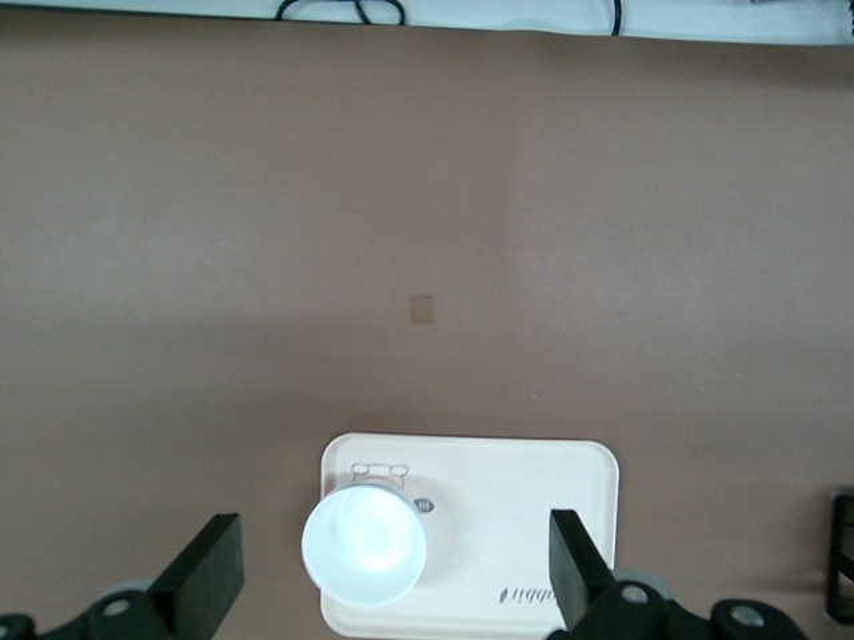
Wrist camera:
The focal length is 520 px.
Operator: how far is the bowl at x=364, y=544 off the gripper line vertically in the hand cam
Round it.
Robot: 20 cm down.
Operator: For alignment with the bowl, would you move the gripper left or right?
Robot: Left.
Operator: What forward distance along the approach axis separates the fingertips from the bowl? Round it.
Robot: 35 cm.
